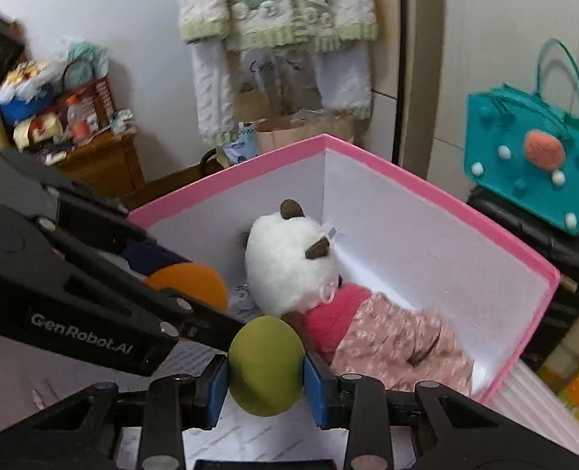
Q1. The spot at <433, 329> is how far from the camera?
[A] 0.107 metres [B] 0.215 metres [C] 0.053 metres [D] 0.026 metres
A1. [B] 0.215 metres

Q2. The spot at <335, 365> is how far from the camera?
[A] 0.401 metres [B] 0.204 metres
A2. [B] 0.204 metres

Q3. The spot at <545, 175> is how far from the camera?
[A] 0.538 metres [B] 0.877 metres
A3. [A] 0.538 metres

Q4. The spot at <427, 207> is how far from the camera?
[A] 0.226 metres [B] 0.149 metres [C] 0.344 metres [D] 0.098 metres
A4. [A] 0.226 metres

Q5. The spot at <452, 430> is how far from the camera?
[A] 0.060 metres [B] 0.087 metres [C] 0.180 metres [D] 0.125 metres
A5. [A] 0.060 metres

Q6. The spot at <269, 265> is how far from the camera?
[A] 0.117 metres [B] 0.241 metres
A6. [B] 0.241 metres

